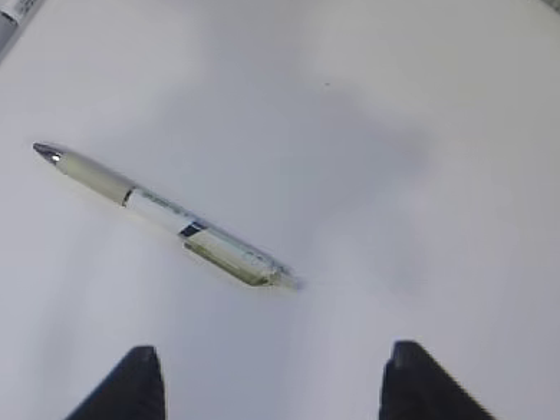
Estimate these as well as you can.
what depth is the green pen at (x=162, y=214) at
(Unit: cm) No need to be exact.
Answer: 35 cm.
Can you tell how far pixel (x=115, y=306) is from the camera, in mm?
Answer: 347 mm.
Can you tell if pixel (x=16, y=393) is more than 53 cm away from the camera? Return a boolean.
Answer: False
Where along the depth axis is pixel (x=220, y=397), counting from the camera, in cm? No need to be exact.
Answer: 34 cm.
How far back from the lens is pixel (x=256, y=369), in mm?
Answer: 344 mm.
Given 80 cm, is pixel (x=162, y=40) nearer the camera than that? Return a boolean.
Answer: True
